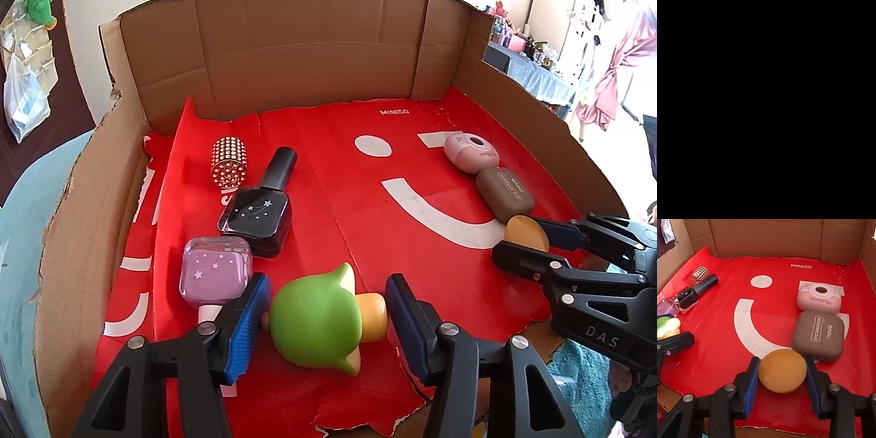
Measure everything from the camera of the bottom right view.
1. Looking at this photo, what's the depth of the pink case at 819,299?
Close to 139 mm.
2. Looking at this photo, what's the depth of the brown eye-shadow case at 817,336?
Close to 120 mm.
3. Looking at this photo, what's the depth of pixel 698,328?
Close to 164 mm.
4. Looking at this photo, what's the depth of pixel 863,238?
Close to 156 mm.
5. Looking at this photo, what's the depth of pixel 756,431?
Close to 82 mm.
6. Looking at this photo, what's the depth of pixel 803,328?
Close to 128 mm.
